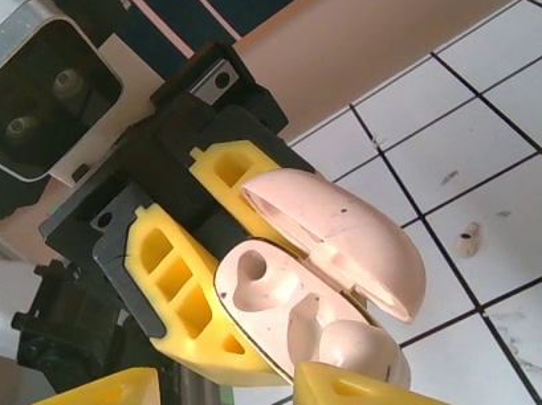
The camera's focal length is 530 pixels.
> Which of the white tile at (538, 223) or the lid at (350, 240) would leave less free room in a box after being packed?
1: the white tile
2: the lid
1
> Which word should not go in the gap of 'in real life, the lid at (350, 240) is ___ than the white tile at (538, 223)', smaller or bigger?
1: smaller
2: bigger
2
